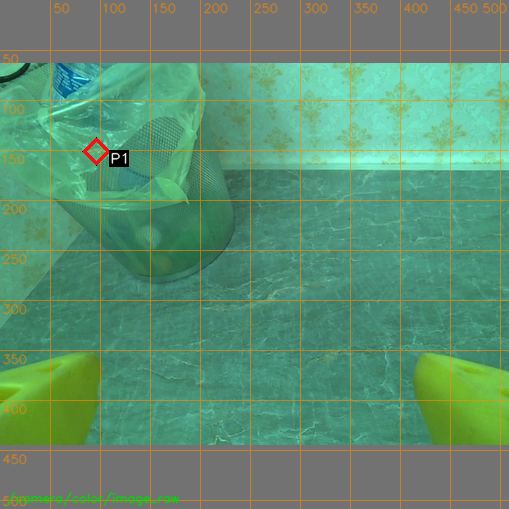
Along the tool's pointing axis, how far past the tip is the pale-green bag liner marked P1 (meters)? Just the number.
0.223
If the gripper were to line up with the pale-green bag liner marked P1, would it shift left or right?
left
